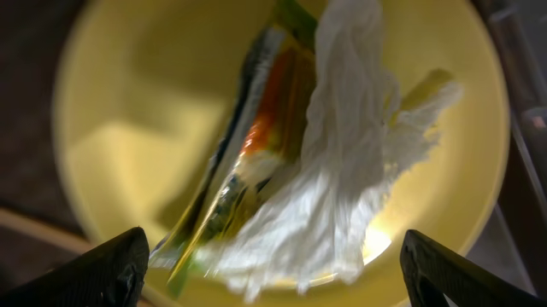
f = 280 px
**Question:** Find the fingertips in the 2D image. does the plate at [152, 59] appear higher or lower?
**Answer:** The plate at [152, 59] is higher in the 2D image.

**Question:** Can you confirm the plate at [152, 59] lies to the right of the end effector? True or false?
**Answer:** false

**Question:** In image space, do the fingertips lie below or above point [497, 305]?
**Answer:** In the picture, the fingertips are above point [497, 305].

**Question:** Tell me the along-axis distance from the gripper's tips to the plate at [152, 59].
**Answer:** Close to 0.06 m.

